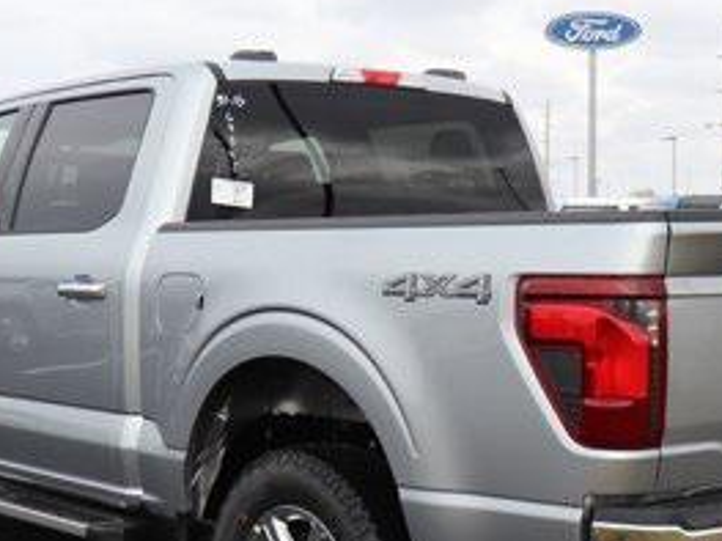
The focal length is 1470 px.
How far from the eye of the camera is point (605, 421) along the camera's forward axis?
330 centimetres

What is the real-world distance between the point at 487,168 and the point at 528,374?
2170 millimetres

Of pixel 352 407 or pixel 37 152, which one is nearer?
pixel 352 407

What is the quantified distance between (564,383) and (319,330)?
2.53ft

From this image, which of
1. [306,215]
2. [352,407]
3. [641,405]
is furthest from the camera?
[306,215]

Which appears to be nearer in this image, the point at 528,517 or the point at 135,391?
the point at 528,517

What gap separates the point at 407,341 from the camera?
363 cm

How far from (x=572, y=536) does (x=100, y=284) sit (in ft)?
6.34

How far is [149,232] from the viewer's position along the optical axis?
457 centimetres

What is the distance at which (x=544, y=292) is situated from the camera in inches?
132

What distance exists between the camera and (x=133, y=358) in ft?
14.9

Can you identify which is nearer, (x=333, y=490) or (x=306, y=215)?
(x=333, y=490)

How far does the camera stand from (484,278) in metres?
3.46

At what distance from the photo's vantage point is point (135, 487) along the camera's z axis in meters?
4.59

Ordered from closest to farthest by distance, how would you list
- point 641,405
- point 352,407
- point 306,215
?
point 641,405 → point 352,407 → point 306,215

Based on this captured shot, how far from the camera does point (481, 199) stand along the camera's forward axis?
17.7ft

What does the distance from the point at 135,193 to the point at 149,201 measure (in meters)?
0.09

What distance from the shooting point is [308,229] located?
399 centimetres

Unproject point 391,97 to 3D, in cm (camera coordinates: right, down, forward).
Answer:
(11, -61, 520)

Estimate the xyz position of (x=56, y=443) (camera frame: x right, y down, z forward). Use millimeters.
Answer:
(-1025, 582, 4880)

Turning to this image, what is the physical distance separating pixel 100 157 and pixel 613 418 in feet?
7.70

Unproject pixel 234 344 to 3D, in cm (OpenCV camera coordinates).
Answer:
(-36, 21, 411)

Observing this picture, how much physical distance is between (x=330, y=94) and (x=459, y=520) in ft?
6.43
